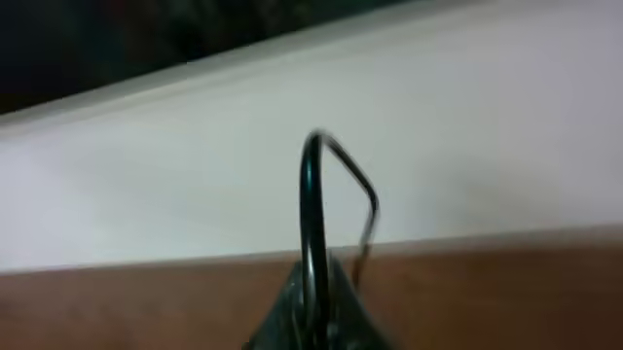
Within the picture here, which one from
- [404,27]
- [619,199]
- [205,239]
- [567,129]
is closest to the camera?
[404,27]

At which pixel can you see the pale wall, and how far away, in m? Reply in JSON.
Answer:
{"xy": [467, 118], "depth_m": 0.407}

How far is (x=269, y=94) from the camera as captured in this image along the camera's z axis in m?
0.421

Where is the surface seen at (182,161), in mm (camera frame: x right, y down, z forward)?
(-203, -19, 508)

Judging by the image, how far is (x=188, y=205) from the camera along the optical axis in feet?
1.873

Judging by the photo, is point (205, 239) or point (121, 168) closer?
point (121, 168)

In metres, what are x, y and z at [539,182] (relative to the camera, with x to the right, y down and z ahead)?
(0.335, 0.013, 0.454)

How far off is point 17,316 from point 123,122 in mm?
570

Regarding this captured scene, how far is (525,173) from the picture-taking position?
1.470 feet

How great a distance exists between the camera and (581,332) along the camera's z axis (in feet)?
1.277

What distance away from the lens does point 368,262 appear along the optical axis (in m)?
0.547

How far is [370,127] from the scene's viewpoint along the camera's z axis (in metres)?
0.432

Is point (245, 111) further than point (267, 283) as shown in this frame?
No

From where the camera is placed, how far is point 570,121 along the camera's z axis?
394mm

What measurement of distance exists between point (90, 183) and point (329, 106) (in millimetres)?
463

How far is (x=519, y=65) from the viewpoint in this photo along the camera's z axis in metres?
0.364

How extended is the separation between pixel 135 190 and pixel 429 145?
1.637 ft

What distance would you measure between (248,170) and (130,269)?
422 mm
